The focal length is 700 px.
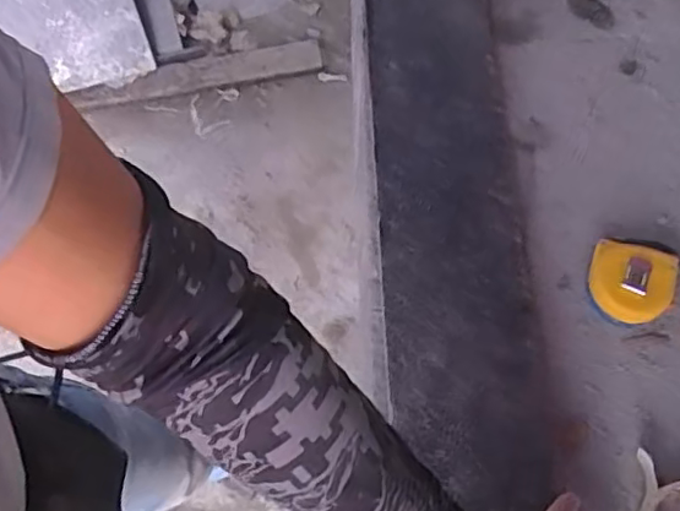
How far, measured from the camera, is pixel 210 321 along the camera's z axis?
0.294 m

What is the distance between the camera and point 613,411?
60.7 centimetres

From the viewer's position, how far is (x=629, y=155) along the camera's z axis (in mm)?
734

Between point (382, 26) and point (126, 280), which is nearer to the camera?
point (126, 280)

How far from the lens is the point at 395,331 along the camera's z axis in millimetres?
617

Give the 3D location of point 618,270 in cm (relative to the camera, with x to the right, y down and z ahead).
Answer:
(25.2, 1.4, 62.2)

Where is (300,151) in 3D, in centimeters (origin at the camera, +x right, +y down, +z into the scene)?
(-9.6, -25.6, 174.8)

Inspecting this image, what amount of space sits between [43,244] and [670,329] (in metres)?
0.582

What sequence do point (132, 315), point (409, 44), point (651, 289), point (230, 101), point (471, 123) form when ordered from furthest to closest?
point (230, 101) > point (409, 44) > point (471, 123) > point (651, 289) > point (132, 315)

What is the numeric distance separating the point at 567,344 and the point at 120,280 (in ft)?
1.538

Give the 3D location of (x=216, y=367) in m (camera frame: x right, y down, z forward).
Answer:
(-0.053, 0.048, 0.300)

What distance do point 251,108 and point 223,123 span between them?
0.083 m

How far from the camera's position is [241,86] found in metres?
1.795

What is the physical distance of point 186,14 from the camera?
6.060 feet

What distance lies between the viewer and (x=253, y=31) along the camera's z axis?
1.957 m

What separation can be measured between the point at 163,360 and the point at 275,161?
1446mm

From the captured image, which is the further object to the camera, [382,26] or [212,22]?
[212,22]

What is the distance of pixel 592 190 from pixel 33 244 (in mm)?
591

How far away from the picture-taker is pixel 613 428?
0.600 m

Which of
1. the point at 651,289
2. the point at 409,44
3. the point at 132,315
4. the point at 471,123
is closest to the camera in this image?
the point at 132,315

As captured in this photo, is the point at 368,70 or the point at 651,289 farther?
the point at 368,70

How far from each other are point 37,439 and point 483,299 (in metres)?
0.379

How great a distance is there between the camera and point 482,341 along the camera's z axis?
1.993ft
